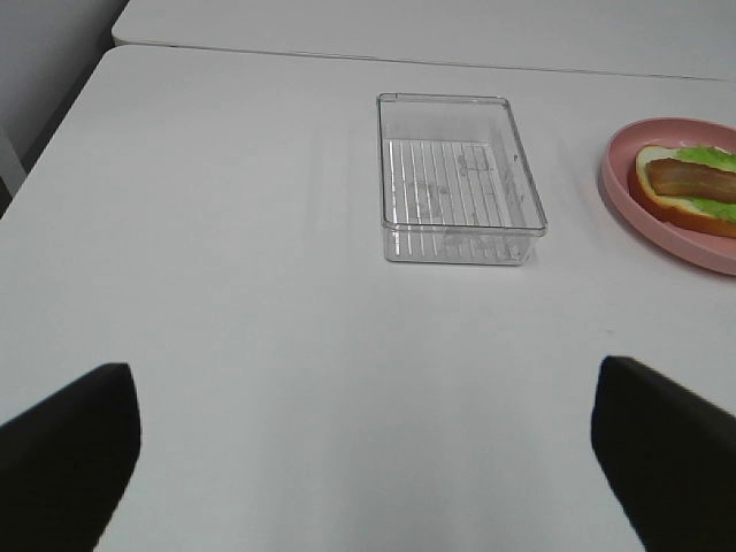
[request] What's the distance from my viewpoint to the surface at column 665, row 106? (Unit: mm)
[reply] Around 670 millimetres.
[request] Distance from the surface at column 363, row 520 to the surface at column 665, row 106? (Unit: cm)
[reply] Around 58.5 centimetres.
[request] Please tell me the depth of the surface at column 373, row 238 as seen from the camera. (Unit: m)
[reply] Around 0.496 metres.
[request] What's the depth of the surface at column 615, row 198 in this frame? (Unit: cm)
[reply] Around 52.6 centimetres.
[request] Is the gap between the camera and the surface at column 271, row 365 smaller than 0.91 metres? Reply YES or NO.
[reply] YES.
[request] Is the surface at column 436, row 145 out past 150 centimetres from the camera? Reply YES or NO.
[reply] NO.
